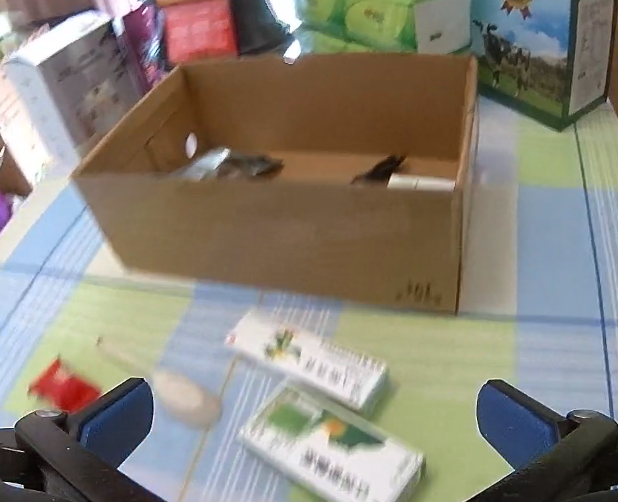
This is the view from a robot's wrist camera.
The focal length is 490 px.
Q: From where this photo was taken, how far away is the red packet near (63, 383)?
A: Around 38 cm
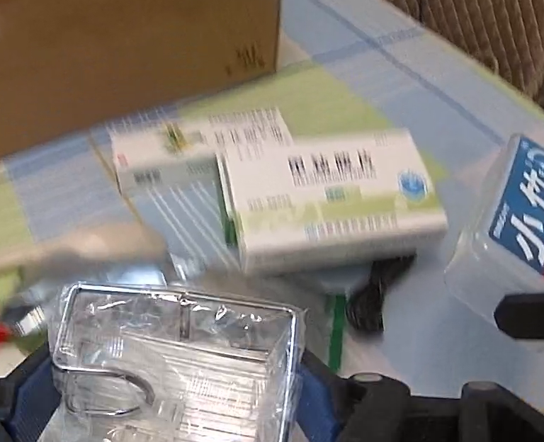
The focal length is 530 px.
Q: From where this photo was taken, how far away is the spot at pixel (84, 225)?
A: Around 34 cm
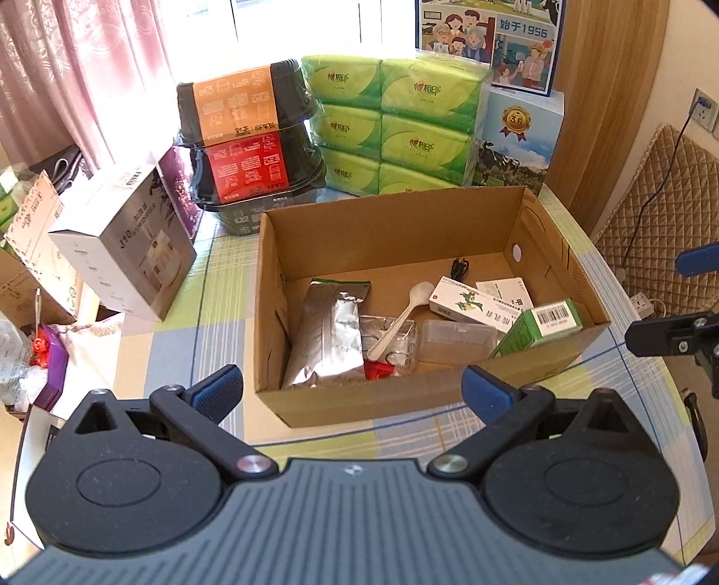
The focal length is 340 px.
Q: From where this photo was taken, how far away is the crinkled shiny foil pouch near (330, 338)?
A: Around 34 cm
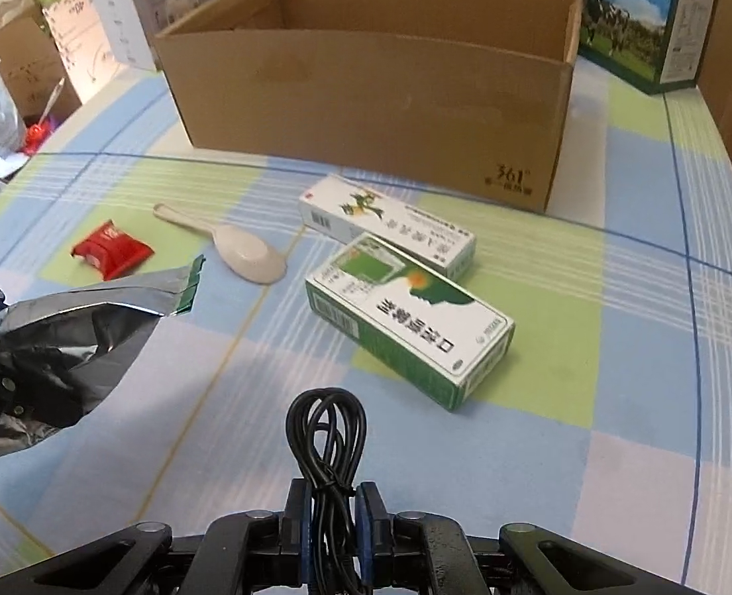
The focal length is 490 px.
Q: From where this photo was taken, how far away is the spot at pixel (460, 405)?
A: Around 27 cm
